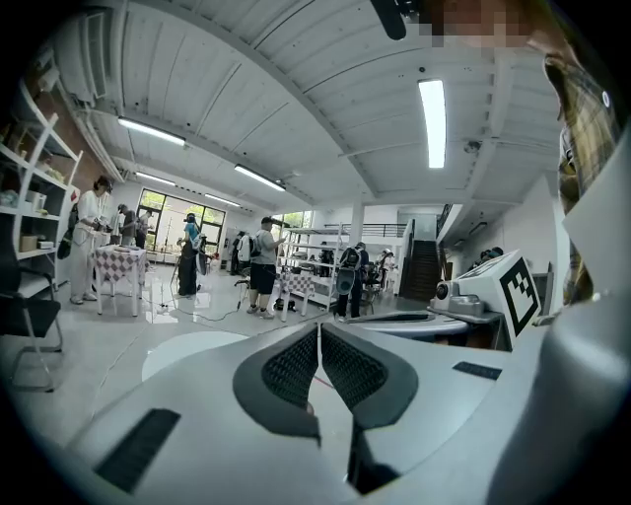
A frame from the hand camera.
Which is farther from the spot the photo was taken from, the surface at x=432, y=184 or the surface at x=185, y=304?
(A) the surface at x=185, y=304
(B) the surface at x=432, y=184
(B) the surface at x=432, y=184
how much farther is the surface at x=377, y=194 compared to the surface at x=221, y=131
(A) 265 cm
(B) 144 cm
(B) 144 cm
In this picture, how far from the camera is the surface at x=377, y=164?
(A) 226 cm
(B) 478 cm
(A) 226 cm
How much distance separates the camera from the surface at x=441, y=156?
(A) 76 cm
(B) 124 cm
(B) 124 cm
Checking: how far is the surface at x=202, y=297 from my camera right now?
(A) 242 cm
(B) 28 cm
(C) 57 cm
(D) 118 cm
(A) 242 cm
